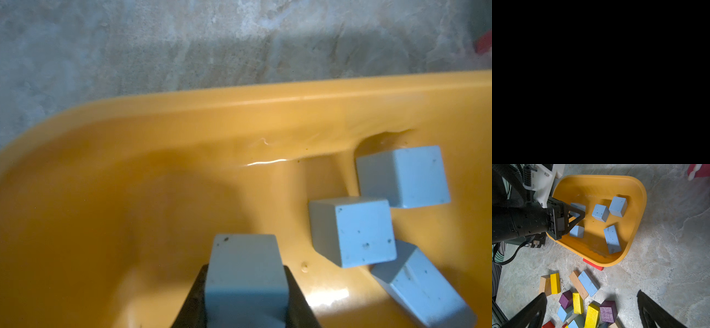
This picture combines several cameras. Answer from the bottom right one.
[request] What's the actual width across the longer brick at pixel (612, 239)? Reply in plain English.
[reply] The real width of the longer brick at pixel (612, 239) is roughly 2.8 centimeters.
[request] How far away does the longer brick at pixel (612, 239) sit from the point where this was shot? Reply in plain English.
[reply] The distance from the camera to the longer brick at pixel (612, 239) is 21.8 centimeters.
